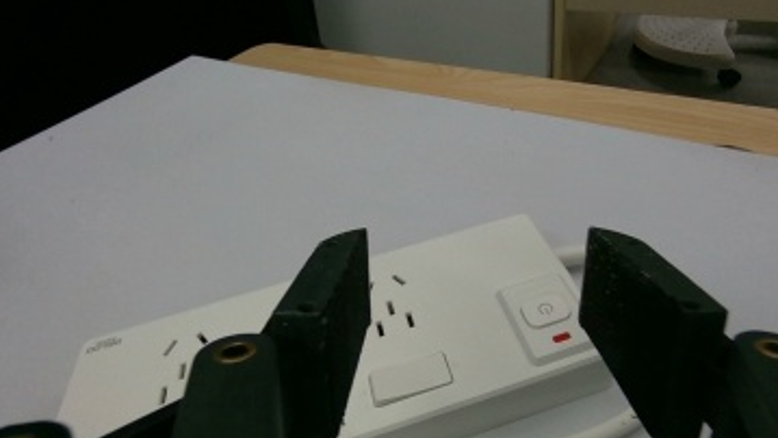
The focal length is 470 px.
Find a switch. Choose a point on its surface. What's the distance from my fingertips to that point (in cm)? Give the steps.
Where the fingertips would meet: pixel (474, 261), depth ≈ 11.2 cm
Switch: pixel (419, 376), depth ≈ 17.2 cm
Forward = object depth - fingertip depth = 17.2 - 11.2 = 6.0 cm
Right of the fingertips ≈ -1.5 cm
Down from the fingertips ≈ 4.6 cm
Total distance = sqrt(forward^2 + right^2 + down^2) = sqrt(6.0^2 + (-1.5)^2 + 4.6^2) = 7.7 cm
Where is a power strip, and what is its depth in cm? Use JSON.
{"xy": [480, 356], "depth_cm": 17.6}
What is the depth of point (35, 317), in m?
0.257
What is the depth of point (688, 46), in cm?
147.2
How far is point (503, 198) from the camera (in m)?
0.278
